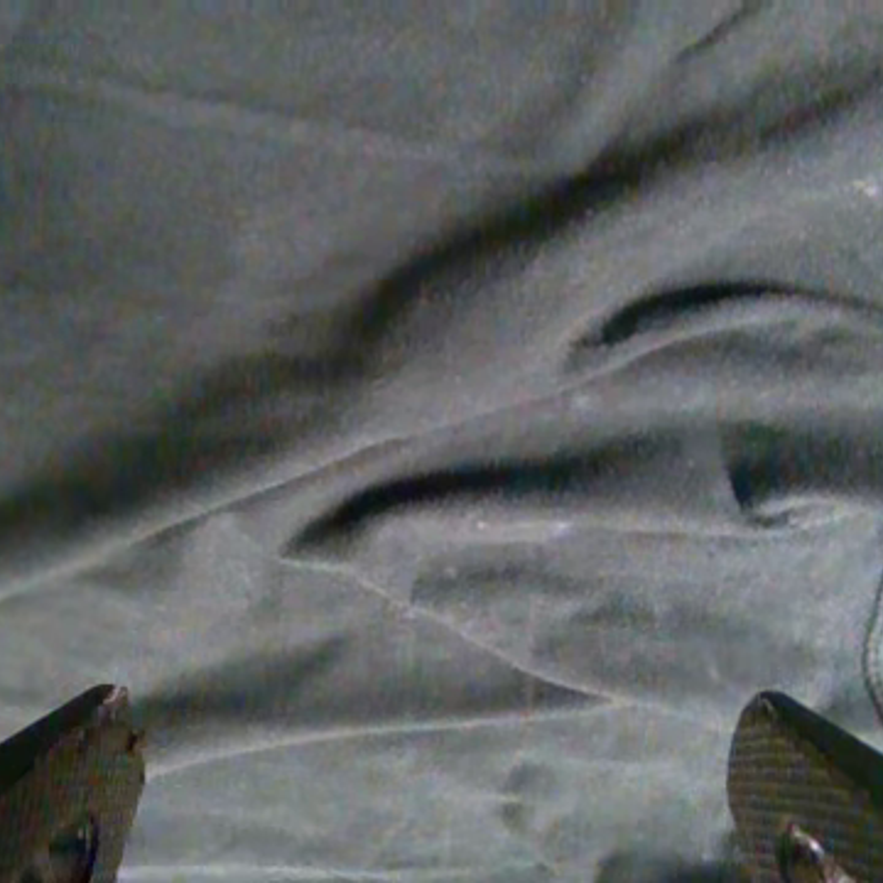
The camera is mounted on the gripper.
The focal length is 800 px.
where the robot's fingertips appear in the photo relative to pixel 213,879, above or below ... above
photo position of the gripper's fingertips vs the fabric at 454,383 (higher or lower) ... lower
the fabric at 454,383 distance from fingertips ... 10.7 cm
